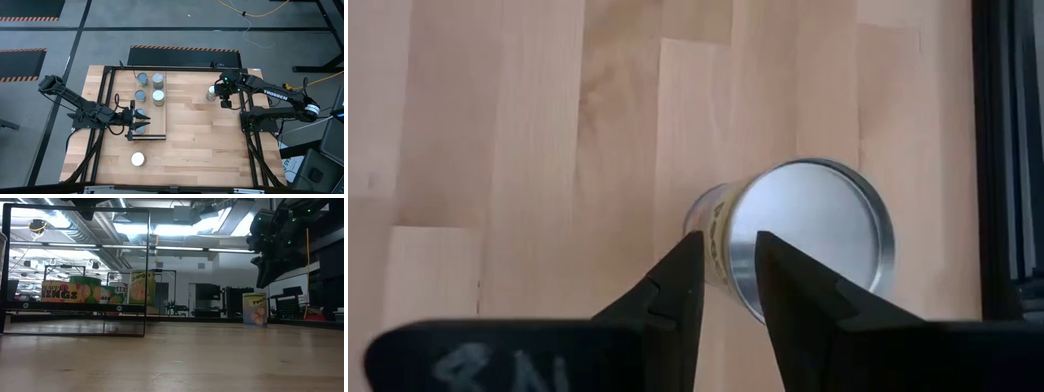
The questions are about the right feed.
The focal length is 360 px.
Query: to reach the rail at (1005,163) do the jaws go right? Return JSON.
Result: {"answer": true}
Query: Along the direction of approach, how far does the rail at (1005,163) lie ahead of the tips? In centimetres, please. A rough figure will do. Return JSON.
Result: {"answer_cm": 15}
